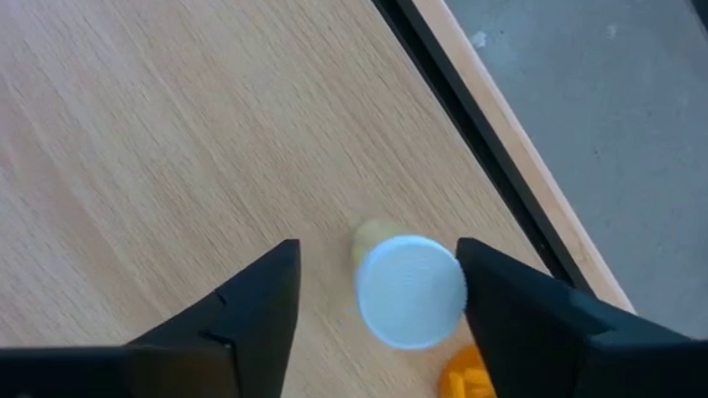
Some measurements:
The shelf seen at (141, 132) lies at roughly 14.3 cm from the camera.
The picture puts the surface at (668, 39) at a depth of 108.8 cm.
The depth of the surface at (554, 20) is 104.5 cm.
The real-world distance between the shelf seen at (141, 132) and the surface at (554, 20) is approximately 116.7 cm.
The camera is separated from the surface at (263, 95) by 14.7 cm.
The segment joining the surface at (668, 39) and the surface at (458, 183) has a length of 130.4 cm.
The range from the camera to the surface at (40, 195) is 14.0 cm.
